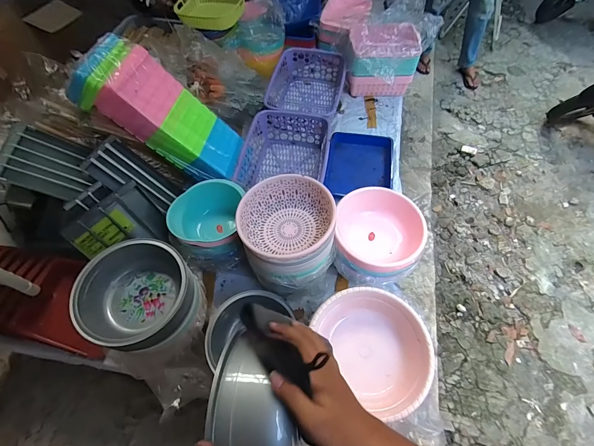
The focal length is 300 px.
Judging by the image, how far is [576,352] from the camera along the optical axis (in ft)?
4.021

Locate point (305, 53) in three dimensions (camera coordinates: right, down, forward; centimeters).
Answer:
(3.8, -79.2, 139.3)

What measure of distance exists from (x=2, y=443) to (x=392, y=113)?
1.977 m

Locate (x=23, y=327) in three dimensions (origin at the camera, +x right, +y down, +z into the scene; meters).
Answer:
(-0.794, 0.302, 0.861)

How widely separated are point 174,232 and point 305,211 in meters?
0.386

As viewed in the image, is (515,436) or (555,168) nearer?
(515,436)

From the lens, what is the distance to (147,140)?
3.119 feet

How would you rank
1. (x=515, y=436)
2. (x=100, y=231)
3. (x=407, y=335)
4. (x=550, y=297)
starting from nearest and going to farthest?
(x=407, y=335), (x=100, y=231), (x=515, y=436), (x=550, y=297)

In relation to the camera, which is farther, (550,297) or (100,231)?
(550,297)

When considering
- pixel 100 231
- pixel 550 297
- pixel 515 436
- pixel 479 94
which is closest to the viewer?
pixel 100 231

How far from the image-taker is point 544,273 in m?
1.401

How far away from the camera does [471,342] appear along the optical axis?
4.103 ft

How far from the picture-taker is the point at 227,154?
108.5 centimetres

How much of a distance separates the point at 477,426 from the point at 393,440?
1.108m

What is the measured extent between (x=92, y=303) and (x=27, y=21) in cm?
193.1

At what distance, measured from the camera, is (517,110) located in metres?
1.870

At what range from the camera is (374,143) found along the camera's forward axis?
121.4 cm

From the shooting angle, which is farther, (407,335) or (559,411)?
(559,411)

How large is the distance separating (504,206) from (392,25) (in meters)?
1.084

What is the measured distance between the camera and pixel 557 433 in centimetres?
109.6

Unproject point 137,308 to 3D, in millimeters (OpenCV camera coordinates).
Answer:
(-393, 211, 731)

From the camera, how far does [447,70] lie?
6.717 ft

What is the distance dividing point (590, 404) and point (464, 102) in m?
1.688
